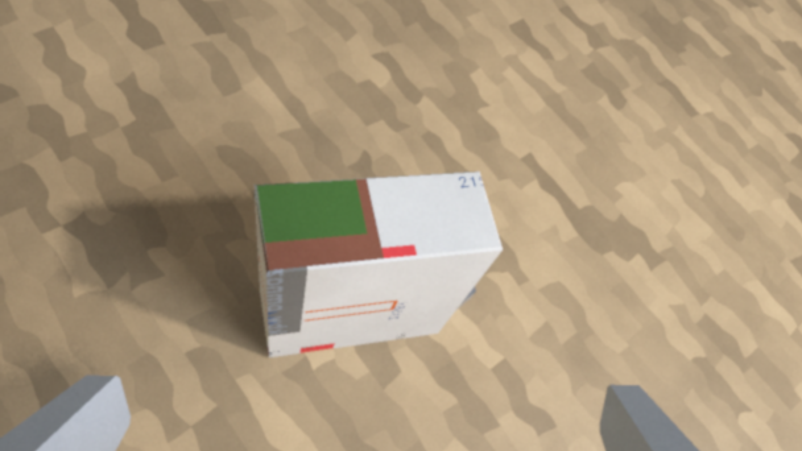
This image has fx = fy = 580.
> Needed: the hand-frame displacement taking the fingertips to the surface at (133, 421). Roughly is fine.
106mm to the left, 81mm down, 90mm forward.
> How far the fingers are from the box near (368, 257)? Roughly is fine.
78mm.
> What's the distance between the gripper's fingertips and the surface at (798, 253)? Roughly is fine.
345mm.
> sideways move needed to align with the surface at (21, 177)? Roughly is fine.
171mm to the left.
